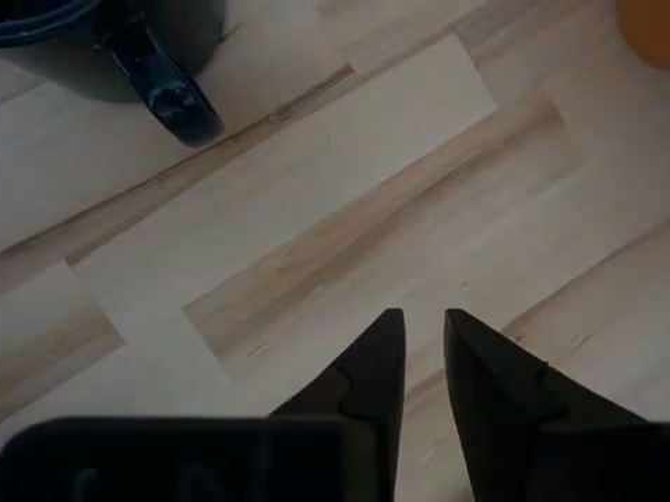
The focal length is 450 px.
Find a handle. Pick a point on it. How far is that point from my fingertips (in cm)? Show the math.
Where the fingertips would meet: pixel (426, 334), depth ≈ 11.0 cm
Handle: pixel (168, 91), depth ≈ 14.1 cm
Forward = object depth - fingertip depth = 14.1 - 11.0 = 3.1 cm
Right of the fingertips ≈ -7.8 cm
Down from the fingertips ≈ -7.1 cm
Distance = √(forward² + right² + down²) = √(3.1² + (-7.8)² + (-7.1)²) = 11.0 cm
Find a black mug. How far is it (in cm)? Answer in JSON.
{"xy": [119, 49], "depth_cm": 13.3}
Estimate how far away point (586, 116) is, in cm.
22.6
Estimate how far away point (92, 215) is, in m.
0.199
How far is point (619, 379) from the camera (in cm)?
23.9
